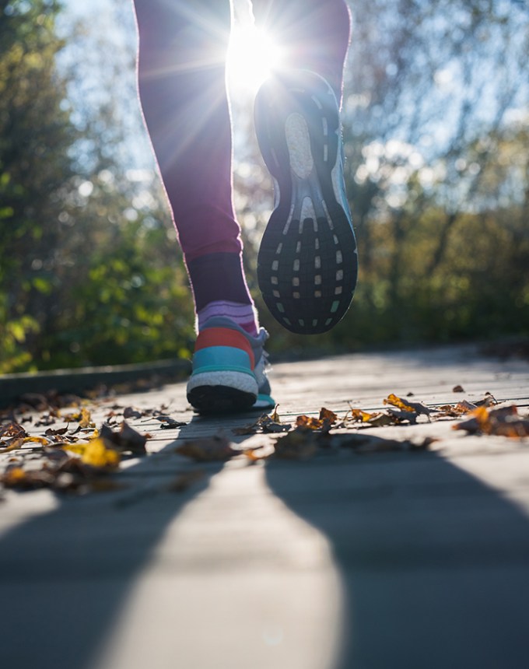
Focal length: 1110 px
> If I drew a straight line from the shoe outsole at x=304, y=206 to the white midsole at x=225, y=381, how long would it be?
I get 7.9 in.
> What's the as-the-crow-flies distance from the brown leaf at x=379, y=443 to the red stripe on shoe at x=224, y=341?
I'd say 13.9 in.
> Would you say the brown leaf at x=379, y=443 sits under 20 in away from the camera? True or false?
false
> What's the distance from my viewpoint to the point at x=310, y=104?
Its depth is about 46.5 in.
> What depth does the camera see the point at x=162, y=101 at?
It's 49.3 in away.
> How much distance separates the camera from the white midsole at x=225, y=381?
Depth: 46.0 in.
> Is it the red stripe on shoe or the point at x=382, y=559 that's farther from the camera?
Looks like the red stripe on shoe.
